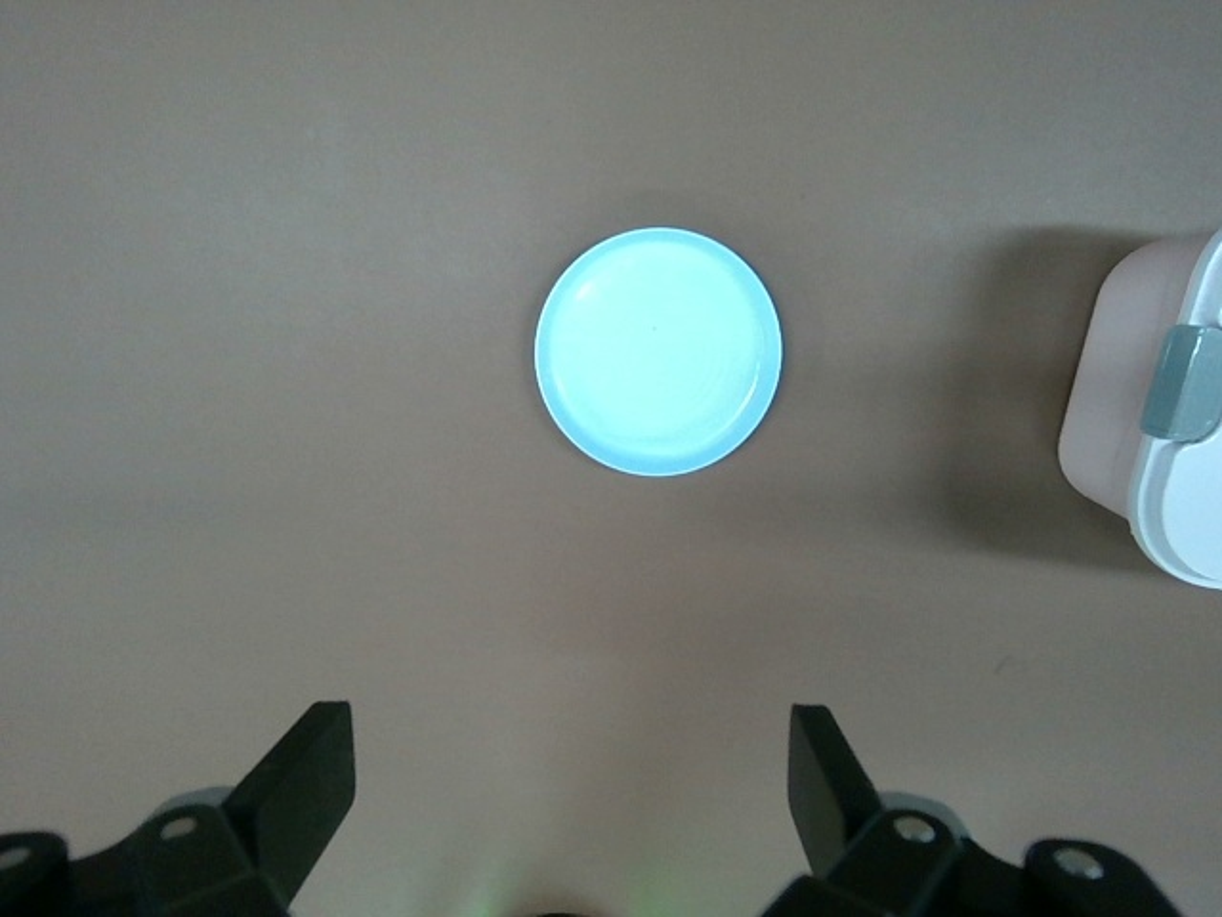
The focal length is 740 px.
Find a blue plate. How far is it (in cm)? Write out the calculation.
Position in the image: (659, 329)
Edges: (658, 228), (658, 474)
Span in pixels = 474 - 228 = 246 px
Actual span: about 18.6 cm
Distance from the camera = focal length * actual span / span in pixels = 740 * 18.6 / 246 = 56.0 cm
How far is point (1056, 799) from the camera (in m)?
0.65
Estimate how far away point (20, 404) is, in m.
0.60
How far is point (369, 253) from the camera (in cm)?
56.6
